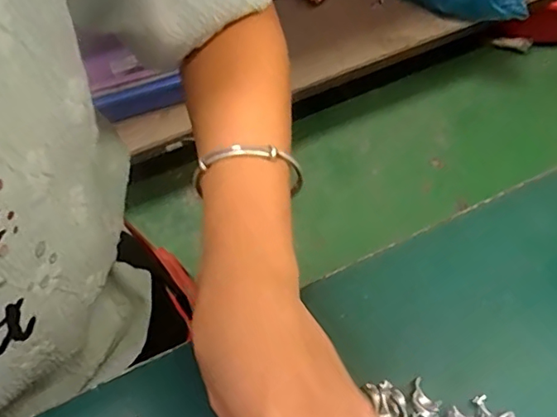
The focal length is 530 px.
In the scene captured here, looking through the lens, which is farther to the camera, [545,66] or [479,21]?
[545,66]

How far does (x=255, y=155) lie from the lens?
303mm

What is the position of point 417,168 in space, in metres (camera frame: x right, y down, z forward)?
(0.317, -0.088, 1.195)

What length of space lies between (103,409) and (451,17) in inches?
39.35

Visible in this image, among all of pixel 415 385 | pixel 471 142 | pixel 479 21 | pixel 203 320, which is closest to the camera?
pixel 203 320

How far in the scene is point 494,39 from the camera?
129.1 centimetres

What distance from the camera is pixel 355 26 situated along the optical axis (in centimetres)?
116.0

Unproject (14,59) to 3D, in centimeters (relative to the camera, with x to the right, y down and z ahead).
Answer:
(-10.1, -5.6, 21.6)

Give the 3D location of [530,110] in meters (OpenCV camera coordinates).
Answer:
(0.593, -0.227, 1.240)

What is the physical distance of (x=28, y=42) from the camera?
22.6cm

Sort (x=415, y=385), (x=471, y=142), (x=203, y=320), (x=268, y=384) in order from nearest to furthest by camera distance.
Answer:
(x=268, y=384)
(x=203, y=320)
(x=415, y=385)
(x=471, y=142)

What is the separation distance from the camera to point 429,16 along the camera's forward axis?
1073 millimetres

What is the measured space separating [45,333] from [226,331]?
10.9cm

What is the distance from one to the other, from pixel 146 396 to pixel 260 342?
0.096 meters

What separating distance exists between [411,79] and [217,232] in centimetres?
109.1

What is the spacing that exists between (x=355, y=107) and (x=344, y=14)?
195 mm

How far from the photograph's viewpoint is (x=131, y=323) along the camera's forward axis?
1.399 feet

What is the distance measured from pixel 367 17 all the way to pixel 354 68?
12.9 cm

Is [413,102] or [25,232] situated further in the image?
[413,102]

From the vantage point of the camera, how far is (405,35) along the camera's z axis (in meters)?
1.081

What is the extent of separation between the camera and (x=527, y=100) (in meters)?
1.243

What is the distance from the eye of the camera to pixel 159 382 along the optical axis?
11.45 inches

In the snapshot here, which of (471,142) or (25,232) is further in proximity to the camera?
(471,142)
